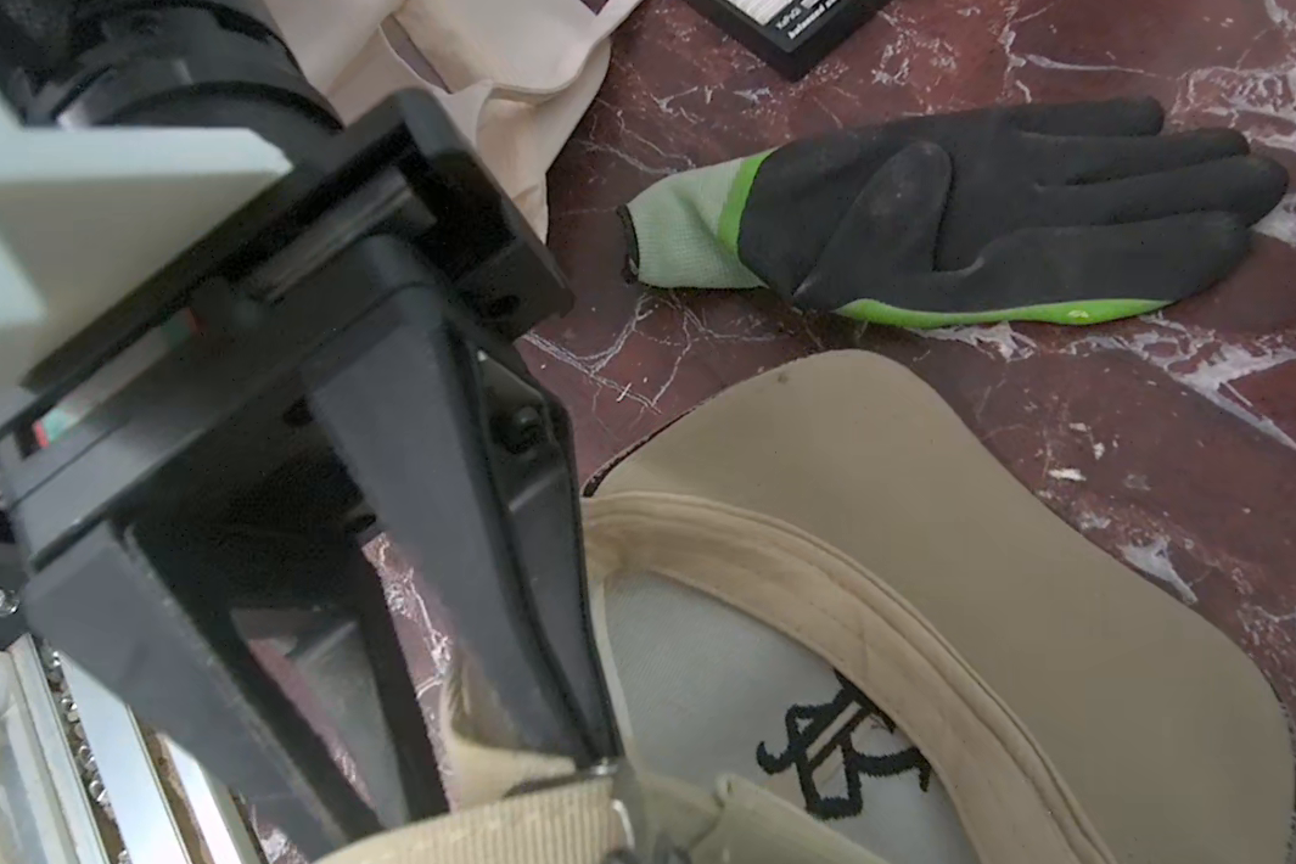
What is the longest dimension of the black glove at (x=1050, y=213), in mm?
approximately 240 millimetres
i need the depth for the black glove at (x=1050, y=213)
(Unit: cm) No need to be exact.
approximately 31 centimetres
